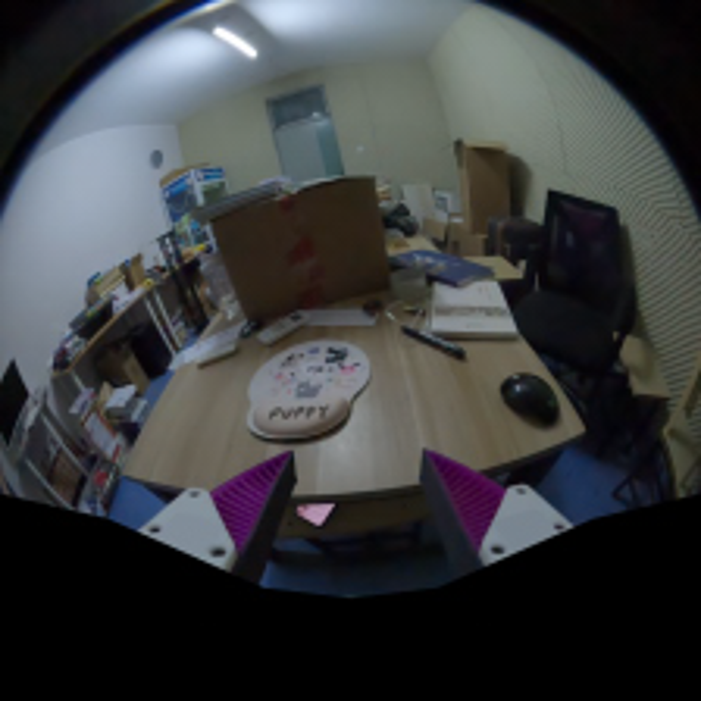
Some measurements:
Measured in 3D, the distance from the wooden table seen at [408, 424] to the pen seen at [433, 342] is 184 mm.
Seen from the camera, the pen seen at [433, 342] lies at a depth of 489 mm.
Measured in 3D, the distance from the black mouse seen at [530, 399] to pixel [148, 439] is 686 mm.
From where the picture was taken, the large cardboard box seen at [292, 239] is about 624 mm away.
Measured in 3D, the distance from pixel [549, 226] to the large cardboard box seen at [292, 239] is 1260 mm.
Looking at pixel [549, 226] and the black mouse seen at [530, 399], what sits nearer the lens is the black mouse seen at [530, 399].
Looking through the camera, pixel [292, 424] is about 380 mm away.
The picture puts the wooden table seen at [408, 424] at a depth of 366 mm.
